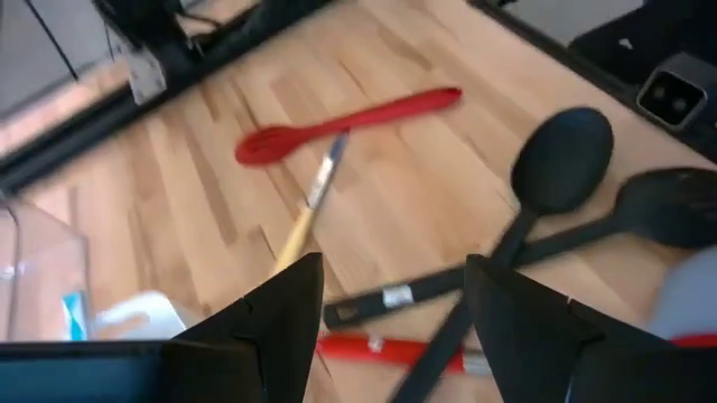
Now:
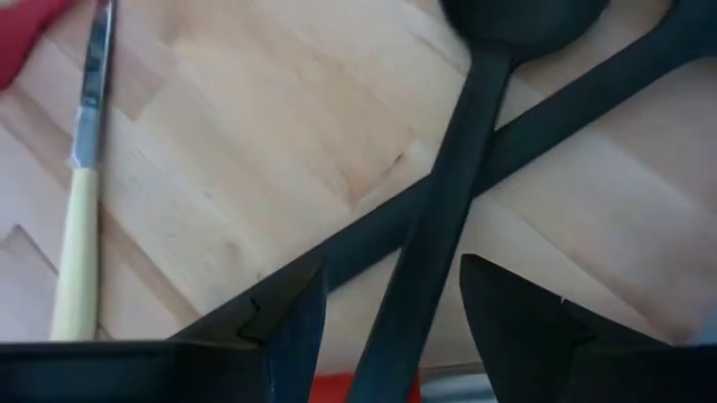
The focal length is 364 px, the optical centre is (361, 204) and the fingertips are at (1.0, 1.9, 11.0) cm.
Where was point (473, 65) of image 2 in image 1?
[521, 209]
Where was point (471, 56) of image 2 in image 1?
[519, 204]
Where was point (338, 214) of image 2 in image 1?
[436, 262]
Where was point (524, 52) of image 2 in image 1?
[546, 209]
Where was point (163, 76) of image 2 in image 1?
[360, 176]
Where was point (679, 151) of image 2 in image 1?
[618, 274]
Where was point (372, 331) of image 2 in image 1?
[437, 331]
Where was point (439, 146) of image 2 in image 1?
[496, 245]
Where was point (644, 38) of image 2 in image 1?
[602, 218]
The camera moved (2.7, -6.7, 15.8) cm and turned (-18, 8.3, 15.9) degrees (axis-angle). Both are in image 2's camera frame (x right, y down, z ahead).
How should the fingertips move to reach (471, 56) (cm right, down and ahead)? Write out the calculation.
Same point in image 1: (519, 204)
Lens distortion: small
With the camera's turn undone = (519, 204) rotated by (18, -8.3, -15.9) degrees = (446, 52)
Shift in x = 446 - 471 = -25 px
Pixels from centre = 446 - 361 = 85 px
Depth = (focal length * move right - pixels from centre * move ahead) / shift = (364 * 2.7 - 85 * 15.8) / (-25) = (982.8 - 1343) / (-25) = -360.2 / (-25) = 14.4 cm
Right of the camera = (x - centre x) * depth / focal length = (471 - 361) * 14.4 / 364 = 4.4 cm
Down from the camera = (y - centre y) * depth / focal length = (56 - 204) * 14.4 / 364 = -5.9 cm
From the fingertips = (right, down, depth) - fingertips = (4.4, -5.9, 14.4) - (1.0, 1.9, 11.0) = (3.4, -7.8, 3.4) cm
Between the fingers? no
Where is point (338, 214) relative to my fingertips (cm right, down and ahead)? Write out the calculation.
Same point in image 1: (436, 262)
Lens distortion: small
With the camera's turn undone = (436, 262) rotated by (18, -8.3, -15.9) degrees = (380, 133)
Shift in y = 133 - 214 = -81 px
Pixels from centre = 133 - 204 = -71 px
Depth = (focal length * move down - pixels from centre * move ahead) / shift = (364 * (-6.7) - (-71) * 15.8) / (-81) = (-2438.8 - (-1121.8)) / (-81) = -1317 / (-81) = 16.3 cm
Right of the camera = (x - centre x) * depth / focal length = (338 - 361) * 16.3 / 364 = -1.0 cm
Down from the camera = (y - centre y) * depth / focal length = (214 - 204) * 16.3 / 364 = 0.4 cm
From the fingertips = (right, down, depth) - fingertips = (-1.0, 0.4, 16.3) - (1.0, 1.9, 11.0) = (-2.0, -1.5, 5.3) cm
Between the fingers? no
